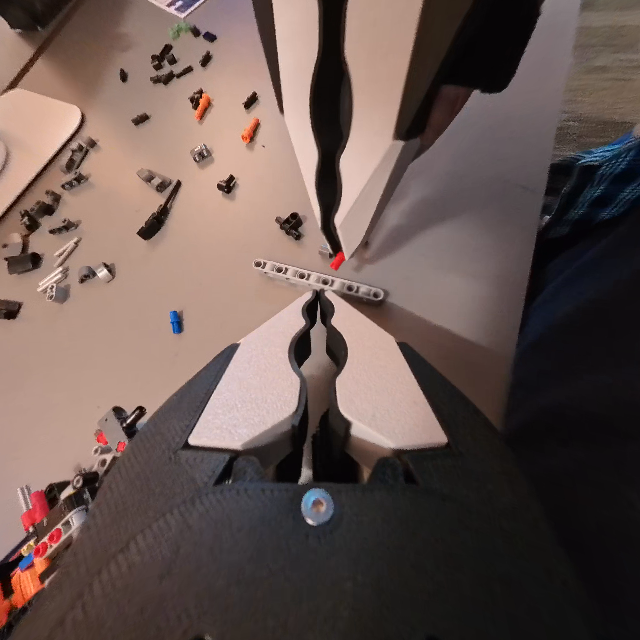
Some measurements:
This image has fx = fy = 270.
How far from the camera would you say the desk at (450, 225) is in cm? Round it.
Answer: 17
Is the spot at (5, 557) more remote from the camera than the blue-and-white printed sheet at (180, 5)?
Answer: No
Depth estimate for the spot at (481, 30), please. Report lengths in cm. Round it.
Answer: 8
Is the distance from the camera to the spot at (125, 96) smaller than the distance from the camera to the spot at (411, 103)?
Answer: No
Which is closer to the camera if you compare the spot at (431, 72) and the spot at (103, 229)?
Answer: spot at (431, 72)
Checking: how far is the spot at (507, 2) from my camera right now in cm? Round it.
Answer: 7
What's the spatial distance between the desk at (450, 225) and the blue-and-white printed sheet at (180, 5) in cm? Round it.
Answer: 42
